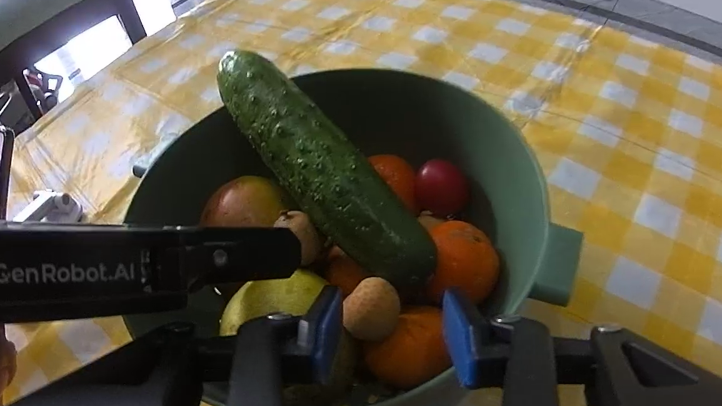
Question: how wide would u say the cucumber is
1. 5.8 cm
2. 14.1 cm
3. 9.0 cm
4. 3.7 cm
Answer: 4

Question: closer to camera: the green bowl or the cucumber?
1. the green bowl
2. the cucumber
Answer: 2

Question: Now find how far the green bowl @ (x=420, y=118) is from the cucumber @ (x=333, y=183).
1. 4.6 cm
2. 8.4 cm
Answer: 2

